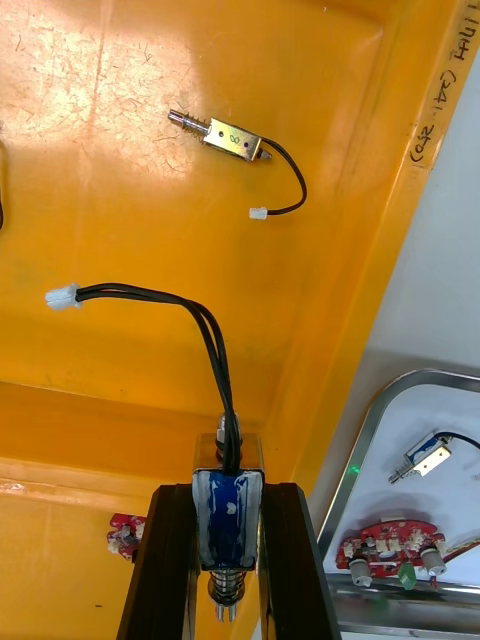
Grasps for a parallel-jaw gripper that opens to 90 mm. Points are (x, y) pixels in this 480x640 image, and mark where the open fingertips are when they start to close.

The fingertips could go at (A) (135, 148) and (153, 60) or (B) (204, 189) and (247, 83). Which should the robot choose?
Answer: B

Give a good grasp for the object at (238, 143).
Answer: [[211, 168], [232, 104]]

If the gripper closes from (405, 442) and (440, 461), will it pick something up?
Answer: Yes

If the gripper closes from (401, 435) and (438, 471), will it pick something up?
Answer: Yes

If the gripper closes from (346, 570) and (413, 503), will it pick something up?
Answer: Yes

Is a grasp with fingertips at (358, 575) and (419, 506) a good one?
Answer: Yes

